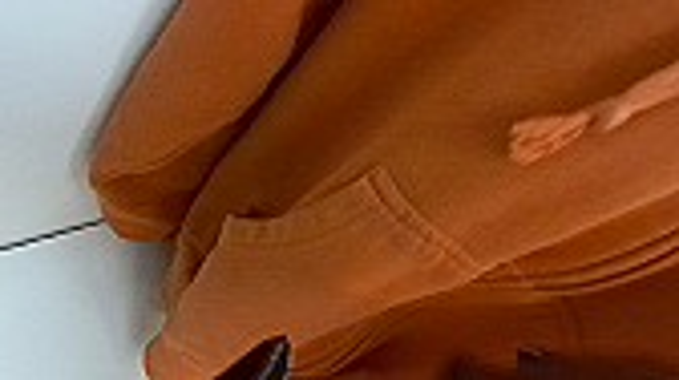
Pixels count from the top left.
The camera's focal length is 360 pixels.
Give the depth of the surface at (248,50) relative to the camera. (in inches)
around 8.5 inches
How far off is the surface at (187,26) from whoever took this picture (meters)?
around 0.215 meters
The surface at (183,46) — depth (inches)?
around 8.7 inches
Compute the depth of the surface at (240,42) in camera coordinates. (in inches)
around 8.4 inches
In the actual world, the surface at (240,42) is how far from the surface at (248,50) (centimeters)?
around 0.6 centimeters
